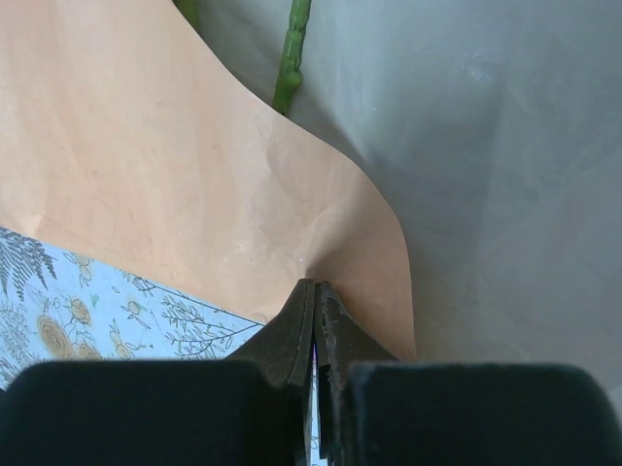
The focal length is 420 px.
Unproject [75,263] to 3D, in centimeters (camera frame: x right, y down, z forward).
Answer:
(-13.4, 1.7, 23.9)

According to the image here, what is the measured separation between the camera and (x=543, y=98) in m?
0.10

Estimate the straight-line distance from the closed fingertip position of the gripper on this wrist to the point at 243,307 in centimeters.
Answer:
4.0

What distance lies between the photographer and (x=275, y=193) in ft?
0.46

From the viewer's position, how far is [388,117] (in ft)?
0.39

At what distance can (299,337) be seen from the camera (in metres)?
0.09

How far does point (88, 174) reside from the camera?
19.2 cm

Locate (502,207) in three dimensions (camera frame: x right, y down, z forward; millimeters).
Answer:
(51, -7, 111)

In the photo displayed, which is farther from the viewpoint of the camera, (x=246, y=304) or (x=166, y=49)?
(x=246, y=304)

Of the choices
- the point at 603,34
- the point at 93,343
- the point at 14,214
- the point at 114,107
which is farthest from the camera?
the point at 93,343

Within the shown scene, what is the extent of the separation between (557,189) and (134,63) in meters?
0.14

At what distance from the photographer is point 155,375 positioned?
3.3 centimetres

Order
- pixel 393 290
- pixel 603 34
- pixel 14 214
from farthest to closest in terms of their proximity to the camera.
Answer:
1. pixel 14 214
2. pixel 393 290
3. pixel 603 34

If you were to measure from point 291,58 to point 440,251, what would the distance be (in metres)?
0.07

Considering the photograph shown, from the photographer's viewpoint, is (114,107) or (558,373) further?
(114,107)

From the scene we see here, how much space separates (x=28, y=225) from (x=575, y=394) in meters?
0.27

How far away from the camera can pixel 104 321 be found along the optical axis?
24.5cm

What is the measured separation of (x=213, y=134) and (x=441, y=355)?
0.11 m

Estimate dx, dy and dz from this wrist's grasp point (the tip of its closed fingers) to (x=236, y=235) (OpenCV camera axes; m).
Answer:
(-0.030, -0.019, 0.008)

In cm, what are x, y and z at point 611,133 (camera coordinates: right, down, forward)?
(6.8, -2.3, 9.3)

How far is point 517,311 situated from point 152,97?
0.14 meters

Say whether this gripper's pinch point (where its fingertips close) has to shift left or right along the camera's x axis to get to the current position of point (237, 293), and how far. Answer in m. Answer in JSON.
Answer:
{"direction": "left", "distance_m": 0.032}

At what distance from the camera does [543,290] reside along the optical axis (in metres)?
0.11

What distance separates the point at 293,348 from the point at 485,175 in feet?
0.22

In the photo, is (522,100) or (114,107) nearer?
(522,100)

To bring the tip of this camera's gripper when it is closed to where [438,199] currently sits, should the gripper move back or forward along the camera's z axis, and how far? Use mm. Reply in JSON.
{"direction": "back", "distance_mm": 30}

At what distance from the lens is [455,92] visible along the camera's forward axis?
10.7 centimetres
